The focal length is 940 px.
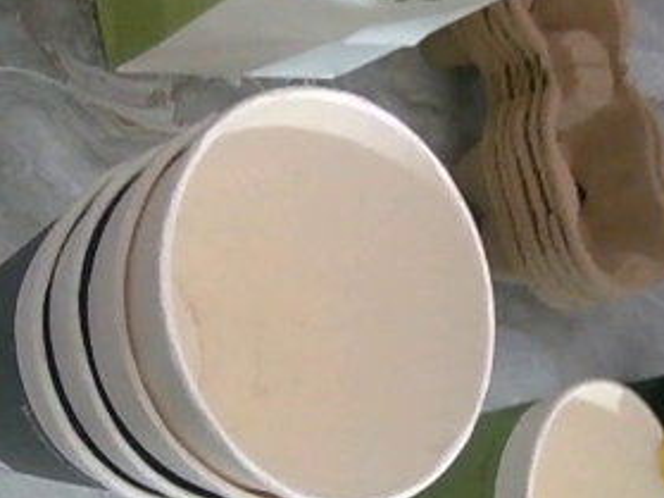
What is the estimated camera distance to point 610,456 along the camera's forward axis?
316mm

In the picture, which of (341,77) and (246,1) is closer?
(246,1)

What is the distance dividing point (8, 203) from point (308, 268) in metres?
0.140

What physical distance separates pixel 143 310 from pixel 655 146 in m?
0.353

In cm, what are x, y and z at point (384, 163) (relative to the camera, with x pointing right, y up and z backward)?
(1.3, 2.0, -22.1)

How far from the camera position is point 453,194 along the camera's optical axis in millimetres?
220

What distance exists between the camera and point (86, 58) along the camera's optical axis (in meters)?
0.349

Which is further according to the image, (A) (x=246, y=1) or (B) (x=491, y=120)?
(B) (x=491, y=120)

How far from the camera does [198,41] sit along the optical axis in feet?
1.101

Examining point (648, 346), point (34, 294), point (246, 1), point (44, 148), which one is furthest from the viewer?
point (648, 346)

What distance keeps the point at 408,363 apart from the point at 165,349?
7.4cm

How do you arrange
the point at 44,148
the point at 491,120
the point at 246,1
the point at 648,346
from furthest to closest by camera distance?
the point at 648,346 → the point at 491,120 → the point at 44,148 → the point at 246,1

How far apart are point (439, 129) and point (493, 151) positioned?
0.055 m

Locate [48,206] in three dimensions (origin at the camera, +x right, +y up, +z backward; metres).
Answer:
(-0.095, 0.014, -0.328)

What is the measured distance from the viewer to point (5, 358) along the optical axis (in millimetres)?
221

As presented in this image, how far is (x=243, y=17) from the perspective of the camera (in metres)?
0.317

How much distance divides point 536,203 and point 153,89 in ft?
0.541

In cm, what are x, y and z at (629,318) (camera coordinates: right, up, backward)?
(17.8, -4.1, -54.4)

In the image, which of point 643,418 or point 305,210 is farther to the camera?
point 643,418

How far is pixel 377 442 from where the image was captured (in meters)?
0.204

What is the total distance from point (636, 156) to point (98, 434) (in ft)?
1.108

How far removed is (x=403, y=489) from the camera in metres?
0.191

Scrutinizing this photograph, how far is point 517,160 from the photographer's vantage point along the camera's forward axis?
1.331 feet
